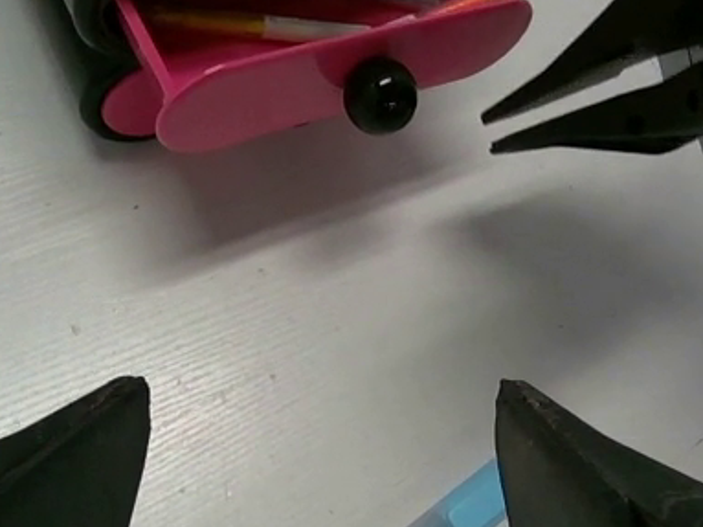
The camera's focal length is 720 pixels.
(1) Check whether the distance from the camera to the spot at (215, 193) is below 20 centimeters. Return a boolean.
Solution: false
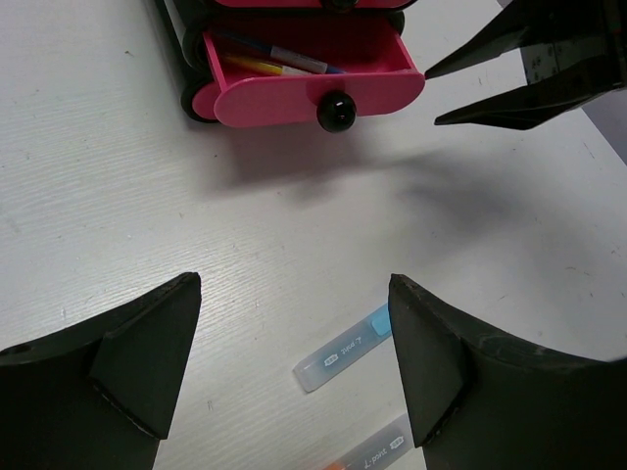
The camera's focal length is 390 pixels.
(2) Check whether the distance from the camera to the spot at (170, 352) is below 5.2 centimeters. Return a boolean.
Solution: false
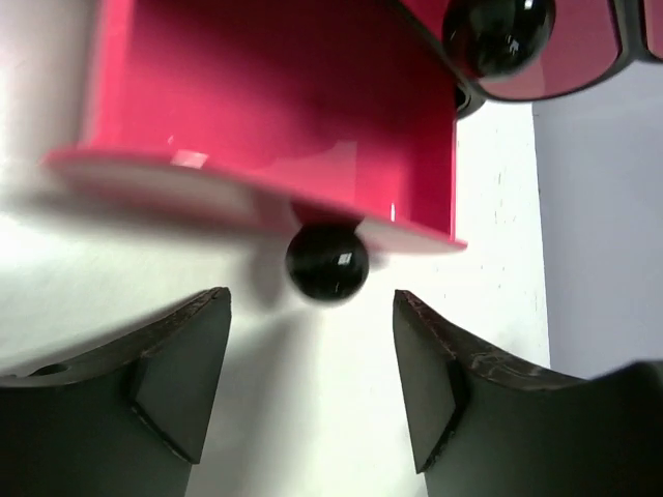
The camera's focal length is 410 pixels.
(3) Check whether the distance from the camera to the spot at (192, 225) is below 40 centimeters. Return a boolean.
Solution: true
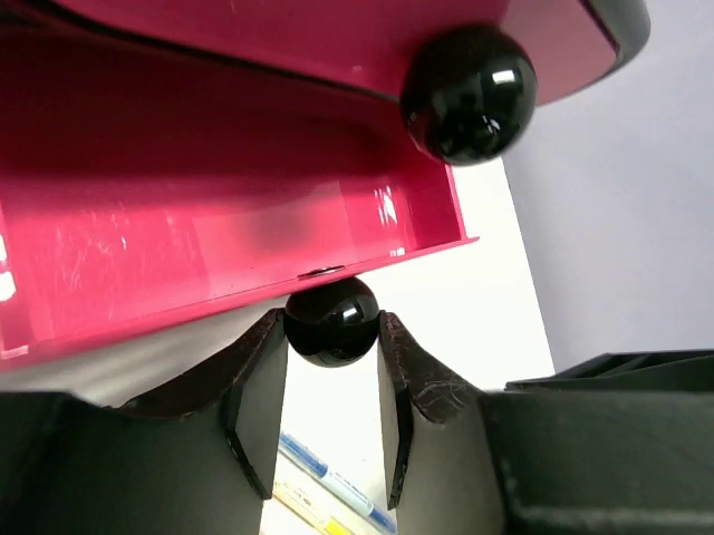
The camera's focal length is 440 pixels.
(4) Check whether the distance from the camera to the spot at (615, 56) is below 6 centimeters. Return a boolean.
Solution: false
